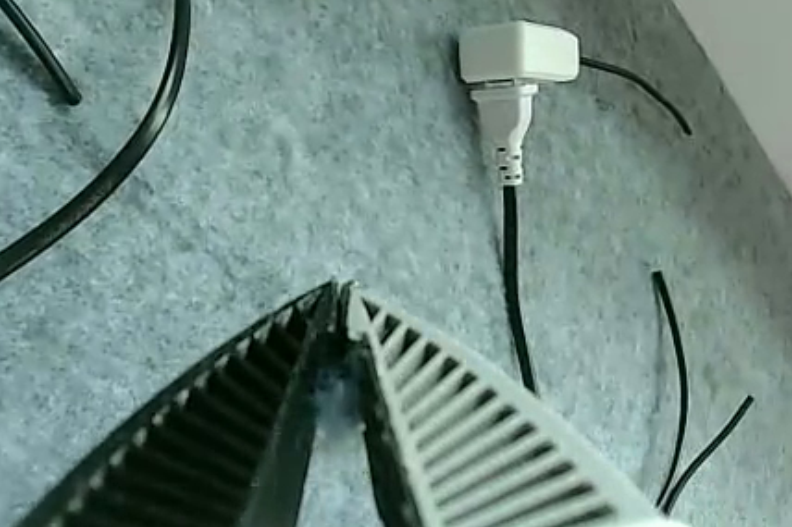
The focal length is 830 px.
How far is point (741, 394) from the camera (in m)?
0.474
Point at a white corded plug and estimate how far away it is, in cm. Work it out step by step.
Pixel: (506, 60)
Endpoints: (519, 21), (519, 183)
Size in pixels = 183 - 21 = 162 px
Actual size: about 6.2 cm
Distance = focal length * actual size / size in pixels = 830 * 6.2 / 162 = 31.8 cm
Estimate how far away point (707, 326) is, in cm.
45.5
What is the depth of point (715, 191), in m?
0.486
